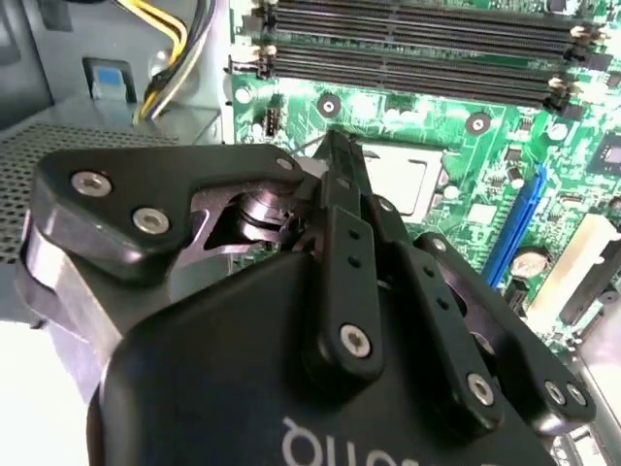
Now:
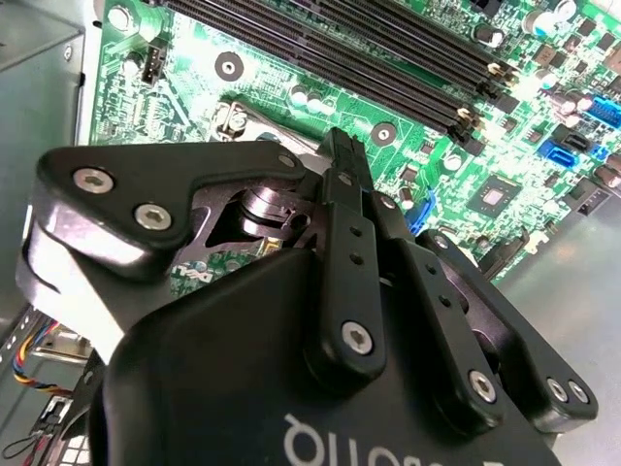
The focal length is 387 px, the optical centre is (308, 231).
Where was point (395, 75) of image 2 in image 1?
[474, 69]
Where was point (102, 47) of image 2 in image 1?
[234, 119]
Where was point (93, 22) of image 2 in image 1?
[226, 103]
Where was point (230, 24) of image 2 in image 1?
[321, 73]
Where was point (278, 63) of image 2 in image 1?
[369, 91]
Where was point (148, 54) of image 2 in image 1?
[267, 115]
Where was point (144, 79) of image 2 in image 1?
[267, 134]
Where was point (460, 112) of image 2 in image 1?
[552, 83]
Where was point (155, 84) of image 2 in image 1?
[276, 136]
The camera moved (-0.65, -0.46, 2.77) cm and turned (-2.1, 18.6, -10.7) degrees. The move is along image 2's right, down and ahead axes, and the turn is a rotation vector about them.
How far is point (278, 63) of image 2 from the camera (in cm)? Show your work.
Match in image 1: (369, 91)
Lens distortion: small
Without the rotation = (369, 91) rotated by (2.1, -18.6, 10.7) degrees = (270, 78)
Disparity in y = 78 - 63 = 15 px
Pixels from centre = 78 - 231 = -153 px
Depth = (focal length · move down - pixels from centre · move ahead) / disparity = (387 · (-0.46) - (-153) · 2.77) / 15 = (-178.02 - (-423.81)) / 15 = 245.79 / 15 = 16.4 cm
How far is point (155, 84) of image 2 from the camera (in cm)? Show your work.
Match in image 1: (276, 136)
Lens distortion: small
Without the rotation = (276, 136) rotated by (2.1, -18.6, 10.7) degrees = (163, 96)
Disparity in y = 96 - 84 = 12 px
Pixels from centre = 96 - 231 = -135 px
Depth = (focal length · move down - pixels from centre · move ahead) / disparity = (387 · (-0.46) - (-135) · 2.77) / 12 = (-178.02 - (-373.95)) / 12 = 195.93 / 12 = 16.3 cm
